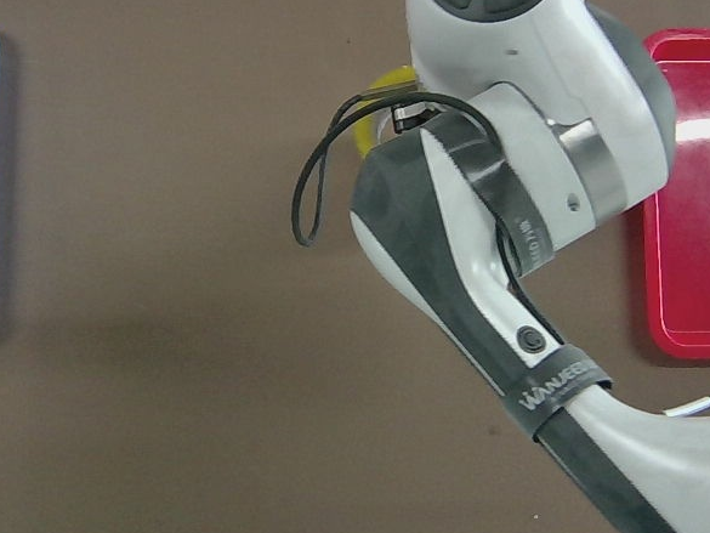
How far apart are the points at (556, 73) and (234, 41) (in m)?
0.53
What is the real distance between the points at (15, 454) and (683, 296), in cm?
69.1
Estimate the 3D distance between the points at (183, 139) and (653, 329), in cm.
51.3
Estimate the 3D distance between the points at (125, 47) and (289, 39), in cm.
17.4
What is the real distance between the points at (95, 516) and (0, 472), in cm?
10.3
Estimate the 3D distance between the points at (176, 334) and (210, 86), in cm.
26.0
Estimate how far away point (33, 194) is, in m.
0.86
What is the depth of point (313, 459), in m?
0.83
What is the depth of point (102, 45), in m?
0.88
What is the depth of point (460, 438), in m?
0.84
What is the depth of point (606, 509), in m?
0.37
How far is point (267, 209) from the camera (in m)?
0.86
